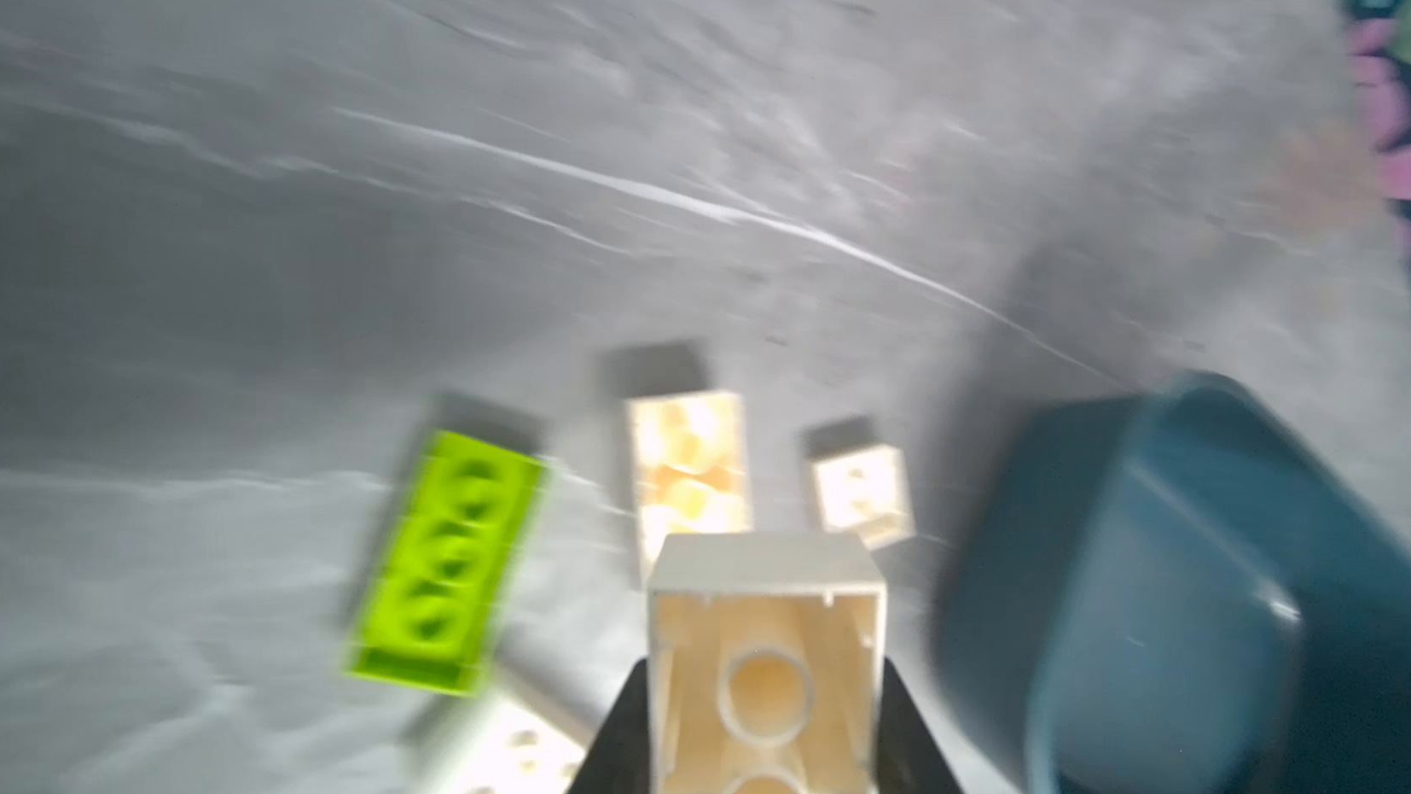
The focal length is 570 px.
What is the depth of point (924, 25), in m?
0.25
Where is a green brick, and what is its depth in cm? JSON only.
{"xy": [429, 604], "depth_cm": 16.3}
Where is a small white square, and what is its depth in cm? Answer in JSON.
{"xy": [862, 490], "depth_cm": 21.1}
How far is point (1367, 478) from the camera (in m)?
0.35
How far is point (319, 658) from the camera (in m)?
0.16
